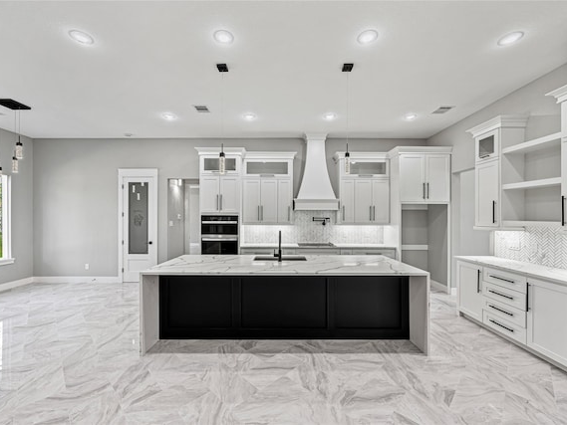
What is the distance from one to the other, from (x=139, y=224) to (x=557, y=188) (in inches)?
269

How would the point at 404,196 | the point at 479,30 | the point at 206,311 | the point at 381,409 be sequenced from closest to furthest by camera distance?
1. the point at 381,409
2. the point at 479,30
3. the point at 206,311
4. the point at 404,196

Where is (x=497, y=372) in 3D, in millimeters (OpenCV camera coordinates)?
(1968, 1475, 2917)

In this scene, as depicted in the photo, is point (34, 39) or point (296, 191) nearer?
point (34, 39)

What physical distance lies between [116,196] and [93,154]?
101 centimetres

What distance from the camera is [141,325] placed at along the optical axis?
10.5 ft

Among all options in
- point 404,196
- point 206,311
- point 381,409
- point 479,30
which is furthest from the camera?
point 404,196

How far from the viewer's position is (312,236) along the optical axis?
655 centimetres

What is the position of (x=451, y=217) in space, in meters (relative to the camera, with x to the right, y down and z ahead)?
(3.07, 0.09, 5.79)

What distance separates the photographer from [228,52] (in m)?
3.12

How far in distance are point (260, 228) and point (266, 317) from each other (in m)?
3.05

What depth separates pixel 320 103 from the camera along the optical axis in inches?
179

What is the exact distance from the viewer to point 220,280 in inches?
142

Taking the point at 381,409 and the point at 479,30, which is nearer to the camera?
the point at 381,409

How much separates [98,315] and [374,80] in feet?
16.2

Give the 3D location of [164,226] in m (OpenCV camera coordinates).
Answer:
(-2.50, 0.29, 6.64)

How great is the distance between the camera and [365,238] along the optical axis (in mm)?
6575

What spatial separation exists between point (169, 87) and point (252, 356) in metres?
3.34

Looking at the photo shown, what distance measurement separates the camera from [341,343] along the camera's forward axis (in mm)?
3517

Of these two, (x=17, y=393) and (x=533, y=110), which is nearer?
(x=17, y=393)

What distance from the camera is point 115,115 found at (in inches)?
202

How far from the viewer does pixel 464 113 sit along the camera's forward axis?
199 inches

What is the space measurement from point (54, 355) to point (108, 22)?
3.25m
